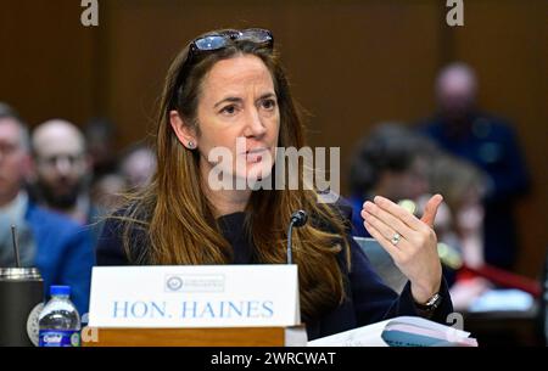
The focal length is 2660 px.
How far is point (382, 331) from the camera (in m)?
5.023
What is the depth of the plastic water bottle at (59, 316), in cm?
574.6
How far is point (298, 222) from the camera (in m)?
5.555
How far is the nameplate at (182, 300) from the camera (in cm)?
498.8
